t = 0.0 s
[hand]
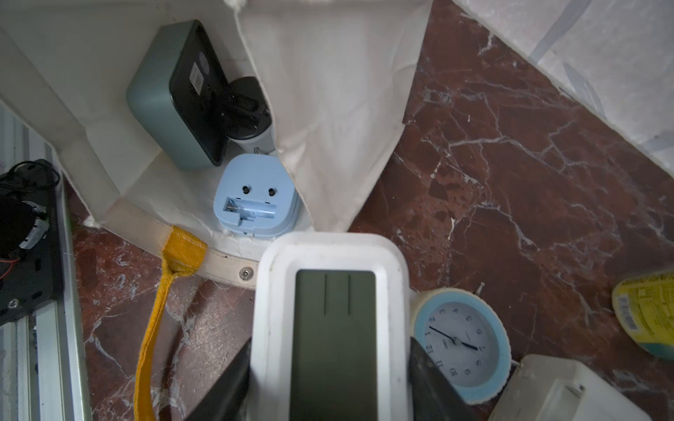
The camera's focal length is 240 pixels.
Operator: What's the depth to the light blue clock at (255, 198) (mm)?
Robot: Along the camera's viewing axis, the light blue clock at (255, 198) is 265 millimetres out.
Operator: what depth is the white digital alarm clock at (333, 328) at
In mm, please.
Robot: Relative to the camera, the white digital alarm clock at (333, 328) sits at a depth of 77 millimetres.
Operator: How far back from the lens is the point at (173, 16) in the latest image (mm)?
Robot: The estimated depth of the point at (173, 16) in the latest image from the camera is 277 millimetres.
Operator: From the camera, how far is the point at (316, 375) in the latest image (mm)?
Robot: Measured from the camera, the point at (316, 375) in the latest image is 72 millimetres away.
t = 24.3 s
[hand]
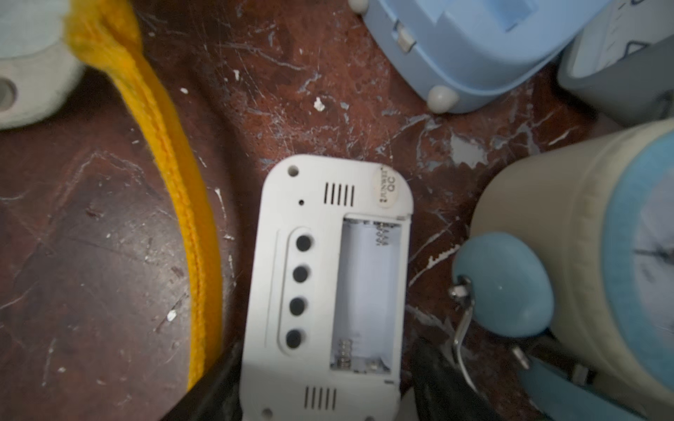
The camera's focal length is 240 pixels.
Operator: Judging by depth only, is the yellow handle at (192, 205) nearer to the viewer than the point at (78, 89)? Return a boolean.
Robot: true
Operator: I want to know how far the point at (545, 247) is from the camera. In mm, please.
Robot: The depth of the point at (545, 247) is 76 millimetres.
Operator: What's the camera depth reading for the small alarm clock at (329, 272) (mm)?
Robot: From the viewpoint of this photo, the small alarm clock at (329, 272) is 82 millimetres away.
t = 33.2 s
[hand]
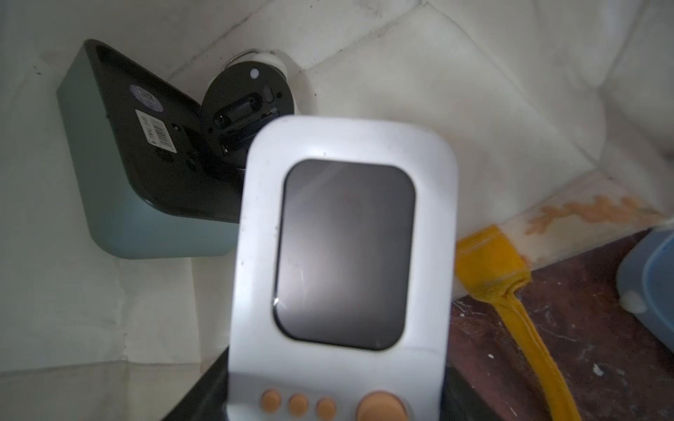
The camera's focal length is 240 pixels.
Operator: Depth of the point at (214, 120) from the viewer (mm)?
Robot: The point at (214, 120) sits 192 millimetres from the camera.
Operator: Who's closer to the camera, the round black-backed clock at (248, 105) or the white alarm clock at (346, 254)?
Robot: Weighing the round black-backed clock at (248, 105) against the white alarm clock at (346, 254) for camera distance, the nearer is the white alarm clock.
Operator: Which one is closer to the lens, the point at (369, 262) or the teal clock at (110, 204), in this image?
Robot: Comparing how far the point at (369, 262) and the teal clock at (110, 204) are from the camera, the nearer is the point at (369, 262).
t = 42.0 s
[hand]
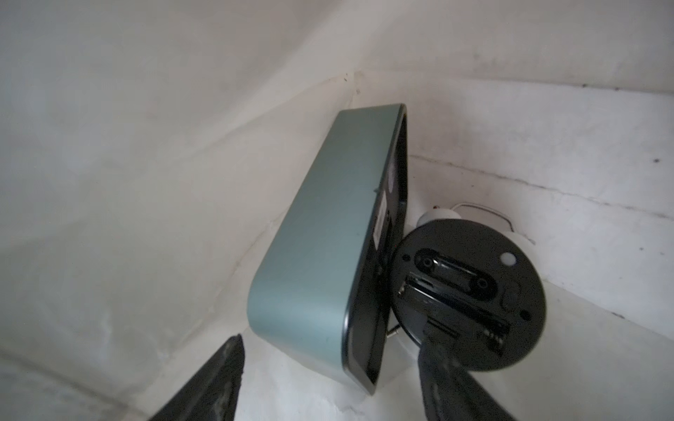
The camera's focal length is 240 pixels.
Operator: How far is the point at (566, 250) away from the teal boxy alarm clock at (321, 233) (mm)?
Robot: Between the point at (566, 250) and the teal boxy alarm clock at (321, 233), the distance is 182 millimetres.
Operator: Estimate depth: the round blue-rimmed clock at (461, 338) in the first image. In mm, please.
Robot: Measured from the camera, the round blue-rimmed clock at (461, 338) in the first image is 204 millimetres away.
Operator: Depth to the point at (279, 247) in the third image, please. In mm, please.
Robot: The point at (279, 247) in the third image appears at a camera distance of 73 millimetres.
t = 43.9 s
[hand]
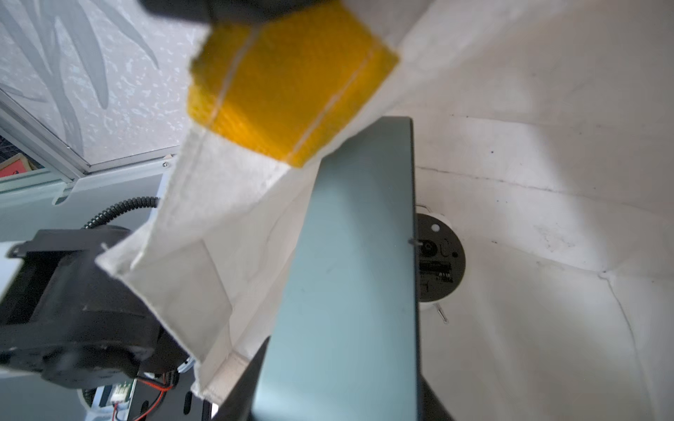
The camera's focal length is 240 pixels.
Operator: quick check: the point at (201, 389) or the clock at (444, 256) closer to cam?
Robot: Looking at the point at (201, 389) and the clock at (444, 256), the camera sits closer to the point at (201, 389).
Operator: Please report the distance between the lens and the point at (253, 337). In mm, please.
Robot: As far as I can tell, the point at (253, 337) is 194 millimetres from the camera.
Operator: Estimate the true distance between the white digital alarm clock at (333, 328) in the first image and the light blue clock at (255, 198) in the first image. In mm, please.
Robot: A straight line from the white digital alarm clock at (333, 328) in the first image to the light blue clock at (255, 198) in the first image would be 212 millimetres long.
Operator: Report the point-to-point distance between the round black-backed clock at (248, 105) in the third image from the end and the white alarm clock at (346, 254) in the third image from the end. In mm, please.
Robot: From the round black-backed clock at (248, 105) in the third image from the end to the white alarm clock at (346, 254) in the third image from the end it is 161 millimetres.
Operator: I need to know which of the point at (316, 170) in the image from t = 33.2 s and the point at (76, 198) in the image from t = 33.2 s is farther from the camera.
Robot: Of the point at (316, 170) in the image from t = 33.2 s and the point at (76, 198) in the image from t = 33.2 s, the one farther from the camera is the point at (76, 198) in the image from t = 33.2 s.
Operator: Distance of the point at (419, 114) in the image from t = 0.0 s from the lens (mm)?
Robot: The distance from the camera to the point at (419, 114) in the image from t = 0.0 s is 352 millimetres.
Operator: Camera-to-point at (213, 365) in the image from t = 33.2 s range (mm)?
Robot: The depth of the point at (213, 365) in the image from t = 33.2 s is 76 millimetres.
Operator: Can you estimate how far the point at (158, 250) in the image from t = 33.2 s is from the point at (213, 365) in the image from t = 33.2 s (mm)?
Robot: The actual distance between the point at (213, 365) in the image from t = 33.2 s and the point at (158, 250) in the image from t = 33.2 s is close to 106 millimetres.
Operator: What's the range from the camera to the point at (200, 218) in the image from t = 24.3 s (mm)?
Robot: As far as I can tell, the point at (200, 218) in the image from t = 24.3 s is 84 millimetres from the camera.
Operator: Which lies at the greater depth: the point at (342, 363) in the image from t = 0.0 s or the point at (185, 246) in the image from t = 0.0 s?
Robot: Of the point at (342, 363) in the image from t = 0.0 s and the point at (185, 246) in the image from t = 0.0 s, the camera is farther from the point at (185, 246) in the image from t = 0.0 s.
